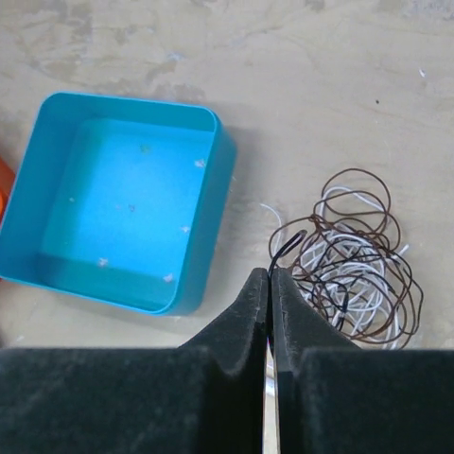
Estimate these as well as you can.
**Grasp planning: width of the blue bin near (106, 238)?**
~19.5 cm

